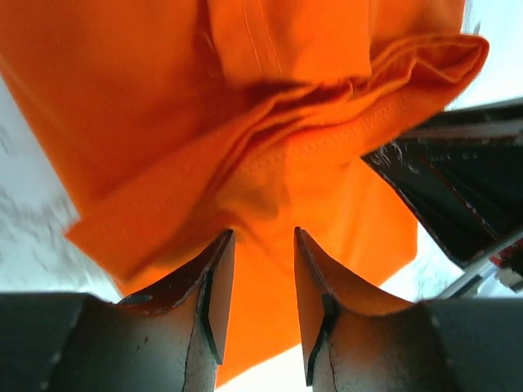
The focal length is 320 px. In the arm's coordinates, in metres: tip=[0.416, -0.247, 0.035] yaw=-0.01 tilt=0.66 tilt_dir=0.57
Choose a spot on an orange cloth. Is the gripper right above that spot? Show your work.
Orange cloth: pixel (188, 120)
Where the gripper would land: (253, 228)
Error right in the picture ≈ -0.024 m
Error up in the picture ≈ 0.056 m
Picture right, in the arm's axes = (cos(yaw), sin(yaw)) = (cos(-0.01), sin(-0.01)) = (1.000, -0.010)
Picture up, in the arm's axes = (-sin(yaw), cos(yaw)) = (0.010, 1.000)
Move = error right × picture right + error up × picture up = -0.024 × (1.000, -0.010) + 0.056 × (0.010, 1.000) = (-0.023, 0.056) m
Goal = tip + move = (0.416, -0.247) + (-0.023, 0.056) = (0.393, -0.191) m
Length of the move = √((-0.023)² + 0.056²) = 0.061 m
Lined up (within 0.02 m)? 0.061 ≥ 0.02, so no
